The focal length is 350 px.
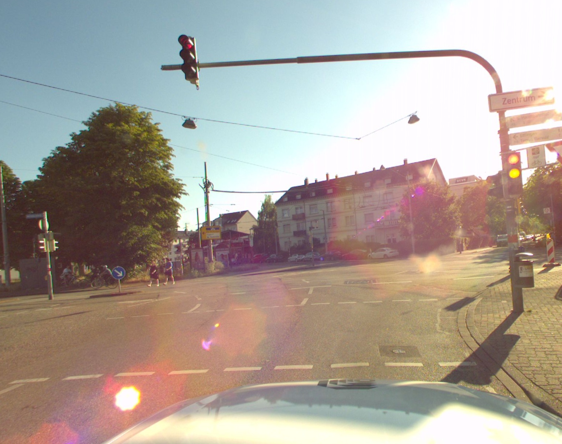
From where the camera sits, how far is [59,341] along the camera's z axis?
7897 millimetres

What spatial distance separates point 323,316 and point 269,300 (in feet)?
11.4

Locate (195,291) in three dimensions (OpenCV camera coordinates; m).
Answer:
(-3.51, 2.99, 15.96)

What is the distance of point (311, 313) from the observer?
7.96 m

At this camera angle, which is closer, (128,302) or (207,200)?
(128,302)

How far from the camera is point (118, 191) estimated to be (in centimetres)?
3222

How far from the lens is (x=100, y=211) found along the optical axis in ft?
109

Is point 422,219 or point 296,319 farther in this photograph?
point 422,219

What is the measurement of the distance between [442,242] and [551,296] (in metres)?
36.0

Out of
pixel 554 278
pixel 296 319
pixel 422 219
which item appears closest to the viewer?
pixel 296 319

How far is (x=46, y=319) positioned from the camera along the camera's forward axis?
11686 millimetres

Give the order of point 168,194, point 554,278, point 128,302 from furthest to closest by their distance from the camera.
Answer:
point 168,194 → point 128,302 → point 554,278

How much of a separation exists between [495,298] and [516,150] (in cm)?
357

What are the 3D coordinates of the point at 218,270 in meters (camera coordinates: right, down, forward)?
(-5.40, 4.48, 33.78)

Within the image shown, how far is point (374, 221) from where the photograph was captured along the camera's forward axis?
6769 centimetres

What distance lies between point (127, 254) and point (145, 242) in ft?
6.33

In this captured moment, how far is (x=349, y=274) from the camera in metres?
16.9

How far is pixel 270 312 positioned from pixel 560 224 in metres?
43.2

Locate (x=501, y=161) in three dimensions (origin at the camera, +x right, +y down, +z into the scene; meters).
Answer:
(4.44, -1.21, 6.53)

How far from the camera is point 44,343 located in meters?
7.90

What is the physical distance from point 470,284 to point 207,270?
87.1ft

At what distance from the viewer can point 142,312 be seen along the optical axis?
35.5 feet

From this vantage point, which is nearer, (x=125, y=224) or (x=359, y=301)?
(x=359, y=301)
